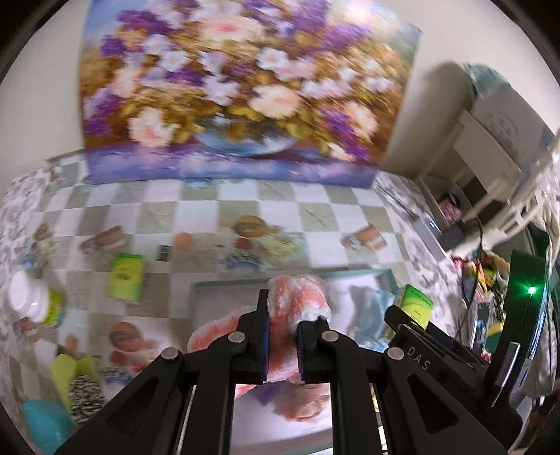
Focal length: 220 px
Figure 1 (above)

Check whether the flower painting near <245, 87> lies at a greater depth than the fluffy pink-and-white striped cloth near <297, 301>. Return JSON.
{"value": true}
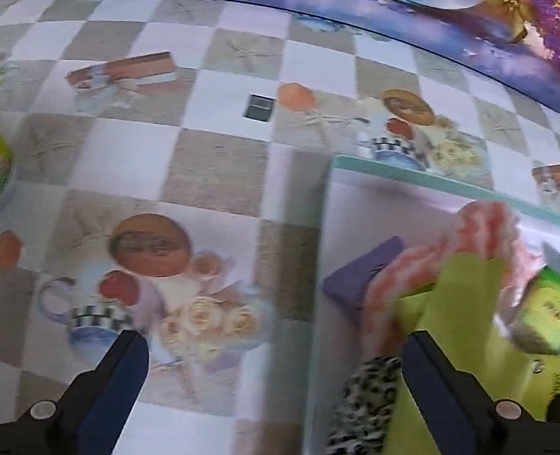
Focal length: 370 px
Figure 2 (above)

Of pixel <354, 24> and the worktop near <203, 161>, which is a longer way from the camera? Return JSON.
{"value": "pixel <354, 24>"}
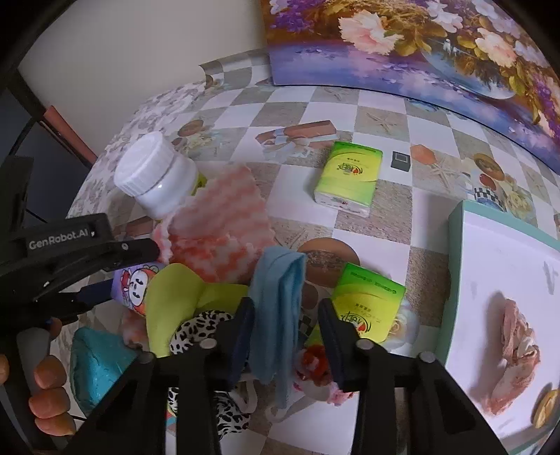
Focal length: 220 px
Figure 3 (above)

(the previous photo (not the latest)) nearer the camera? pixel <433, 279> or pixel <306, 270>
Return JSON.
{"value": "pixel <433, 279>"}
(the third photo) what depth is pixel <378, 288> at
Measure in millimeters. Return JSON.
{"value_mm": 132}
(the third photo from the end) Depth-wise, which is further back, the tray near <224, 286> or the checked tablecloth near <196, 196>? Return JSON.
{"value": "checked tablecloth"}
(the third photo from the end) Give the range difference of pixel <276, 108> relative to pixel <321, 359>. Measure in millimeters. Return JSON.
{"value_mm": 231}
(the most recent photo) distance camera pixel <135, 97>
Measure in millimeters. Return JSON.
{"value_mm": 464}
